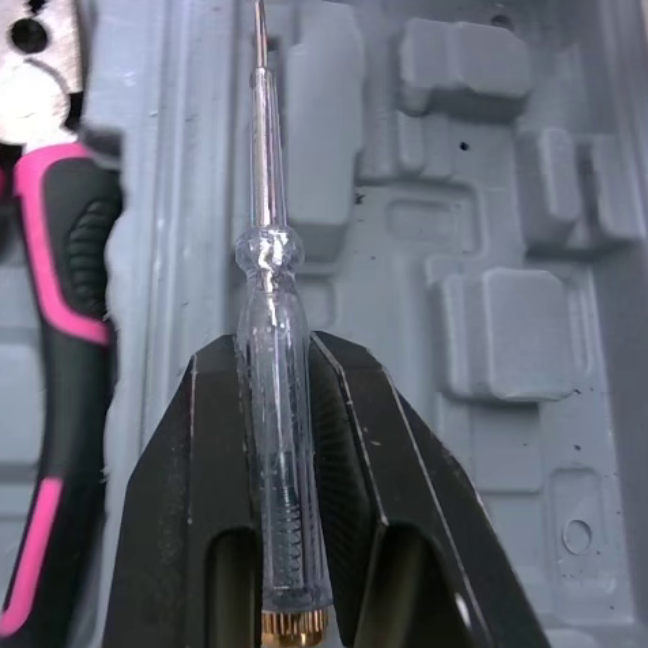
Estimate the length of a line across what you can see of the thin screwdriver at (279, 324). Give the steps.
Actual size ≈ 1.3 cm
Edges: (239, 328), (307, 322)
Size in pixels = √((307 - 239)² + (328 - 322)²) = 68 px
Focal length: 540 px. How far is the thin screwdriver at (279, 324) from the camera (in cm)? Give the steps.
Depth = focal length · actual size / size in pixels = 540 · 1.3 / 68 = 10.3 cm
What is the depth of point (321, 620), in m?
0.083
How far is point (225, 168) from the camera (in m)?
0.115
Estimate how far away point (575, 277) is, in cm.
13.9
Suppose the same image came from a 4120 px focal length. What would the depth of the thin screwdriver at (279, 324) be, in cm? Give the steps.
Depth = focal length · actual size / size in pixels = 4120 · 1.3 / 68 = 78.8 cm
